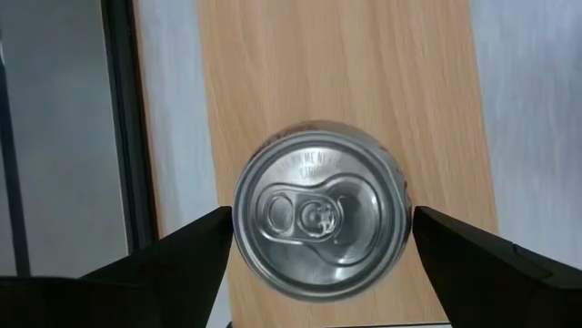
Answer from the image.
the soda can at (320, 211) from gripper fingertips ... 0.020 m
